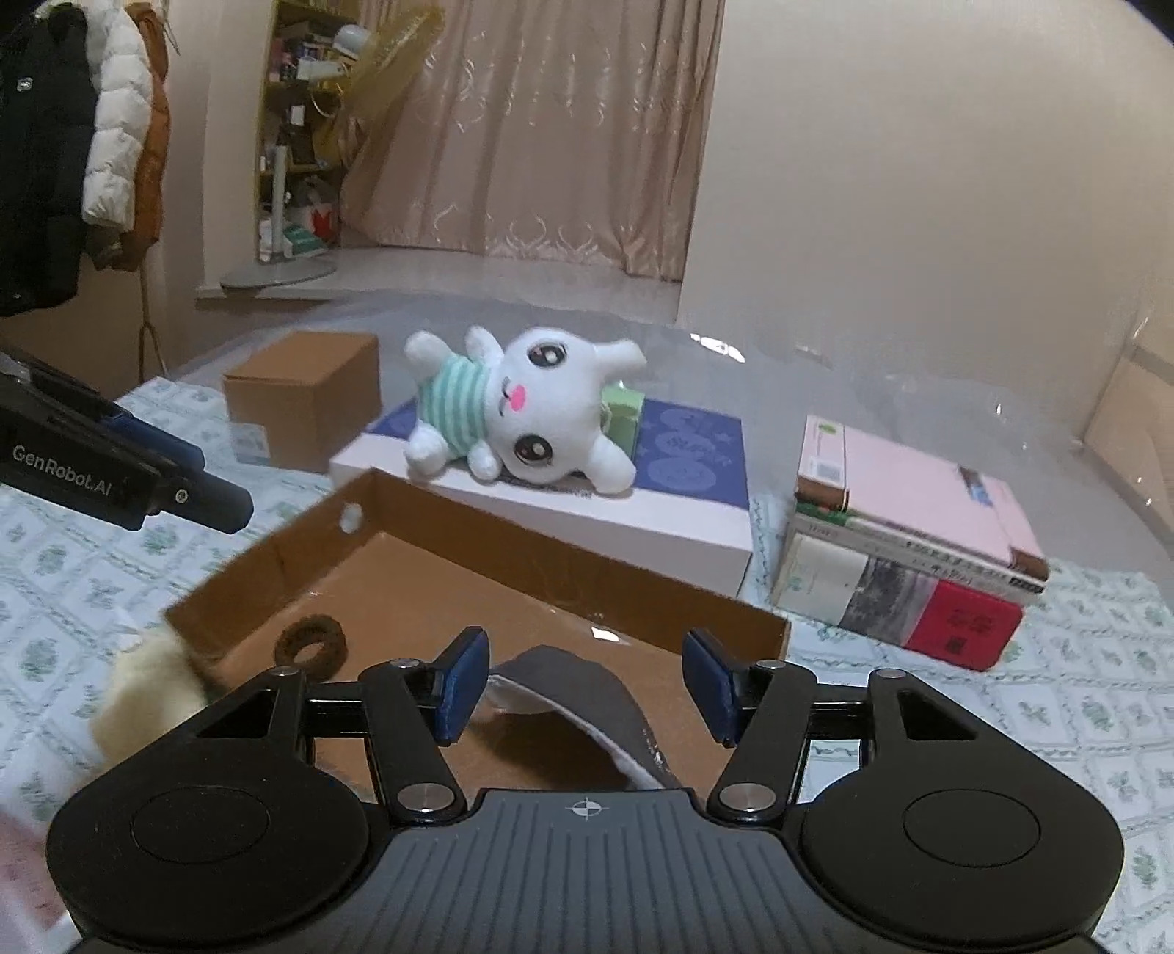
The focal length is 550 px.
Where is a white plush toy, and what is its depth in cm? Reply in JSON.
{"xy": [523, 405], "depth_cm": 40.0}
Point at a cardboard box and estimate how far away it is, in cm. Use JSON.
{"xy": [303, 395], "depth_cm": 47.6}
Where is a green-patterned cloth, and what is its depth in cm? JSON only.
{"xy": [450, 402], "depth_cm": 41.7}
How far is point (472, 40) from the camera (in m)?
1.444
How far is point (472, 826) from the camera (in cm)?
5.2
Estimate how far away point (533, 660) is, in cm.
25.6
